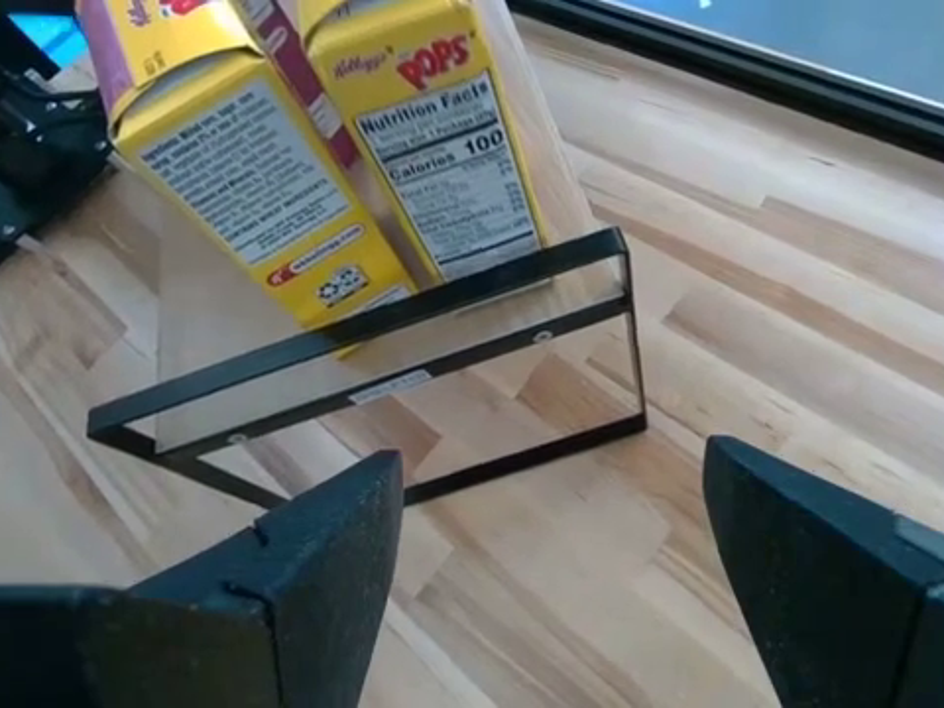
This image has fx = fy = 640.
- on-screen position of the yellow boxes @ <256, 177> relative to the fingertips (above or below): above
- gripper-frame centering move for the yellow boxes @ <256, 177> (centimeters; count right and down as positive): [-8, -4]
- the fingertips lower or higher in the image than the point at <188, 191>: lower
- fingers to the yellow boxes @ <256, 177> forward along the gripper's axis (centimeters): 8
